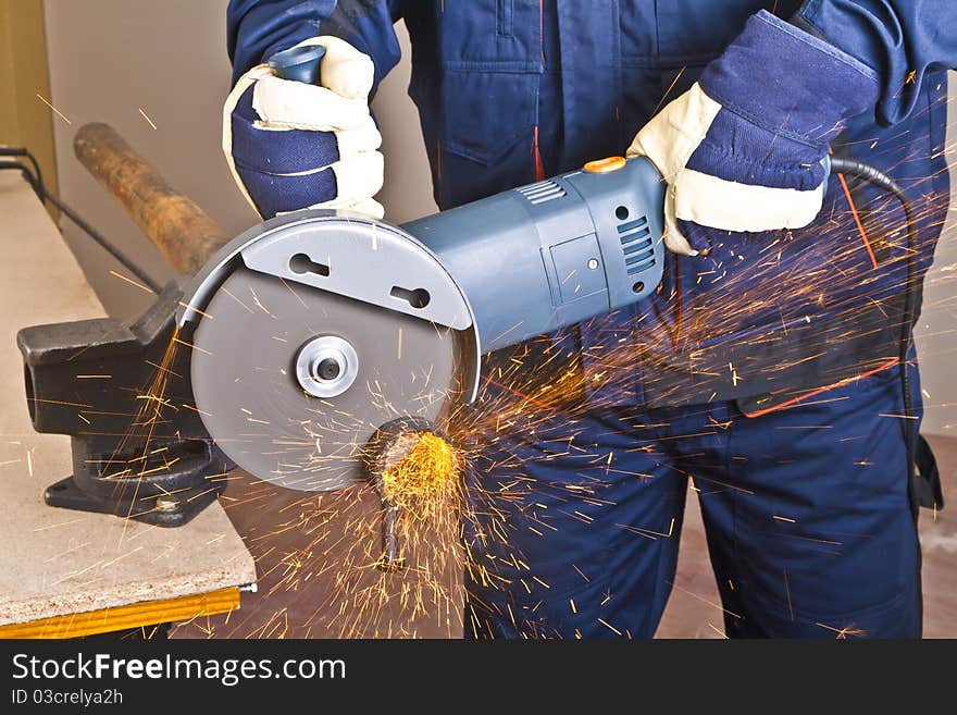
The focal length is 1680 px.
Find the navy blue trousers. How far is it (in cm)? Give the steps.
Position in the image: (753, 502)
Endpoints: (472, 538), (909, 508)
Apparent size = √((909 − 472)² + (538 − 508)²) = 438 px
Actual size ≈ 44.8 cm
Distance from the camera = focal length × actual size / apparent size = 1680 × 44.8 / 438 = 171.8 cm
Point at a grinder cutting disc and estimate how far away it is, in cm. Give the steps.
Position in the image: (311, 378)
Endpoints: (191, 369), (457, 382)
Apparent size = √((457 − 191)² + (382 − 369)²) = 266 px
Actual size ≈ 20.8 cm
Distance from the camera = focal length × actual size / apparent size = 1680 × 20.8 / 266 = 131.4 cm
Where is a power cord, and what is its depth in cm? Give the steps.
Position in the image: (909, 287)
Endpoints: (873, 167), (909, 487)
Apparent size = √((909 − 873)² + (487 − 167)²) = 322 px
Actual size ≈ 29.8 cm
Distance from the camera = focal length × actual size / apparent size = 1680 × 29.8 / 322 = 155.5 cm
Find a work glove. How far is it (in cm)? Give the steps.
Position in the image: (754, 134)
Endpoints: (665, 241), (834, 47)
Apparent size = √((834 − 665)² + (241 − 47)²) = 257 px
Actual size ≈ 22.1 cm
Distance from the camera = focal length × actual size / apparent size = 1680 × 22.1 / 257 = 144.5 cm
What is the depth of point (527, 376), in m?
1.726
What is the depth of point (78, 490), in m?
1.497
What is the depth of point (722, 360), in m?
1.632
